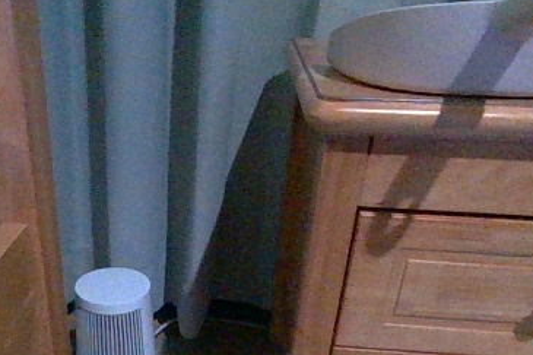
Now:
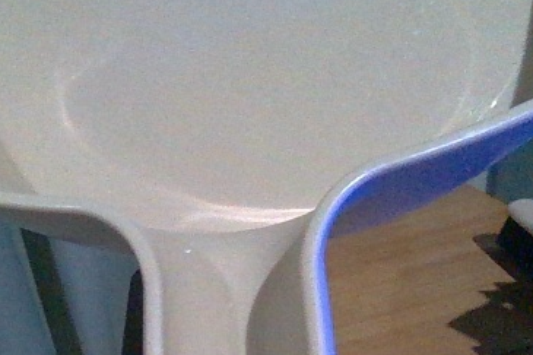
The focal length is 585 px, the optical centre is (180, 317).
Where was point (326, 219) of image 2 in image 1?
moved
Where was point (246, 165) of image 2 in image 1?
out of view
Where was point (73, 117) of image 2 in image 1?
out of view
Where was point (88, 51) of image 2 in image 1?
out of view
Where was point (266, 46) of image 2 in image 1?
out of view
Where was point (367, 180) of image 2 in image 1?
moved
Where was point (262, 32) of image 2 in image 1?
out of view
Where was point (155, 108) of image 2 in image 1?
out of view
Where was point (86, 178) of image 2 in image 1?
out of view
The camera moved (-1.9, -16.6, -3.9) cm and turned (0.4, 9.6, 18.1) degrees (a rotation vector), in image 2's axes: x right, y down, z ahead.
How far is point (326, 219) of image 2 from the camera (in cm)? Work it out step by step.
Match in image 1: it moved, so can't triangulate
Estimated depth ≈ 8.2 cm
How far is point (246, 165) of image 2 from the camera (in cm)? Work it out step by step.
Match in image 1: out of view, so can't triangulate
Estimated depth ≈ 17.1 cm
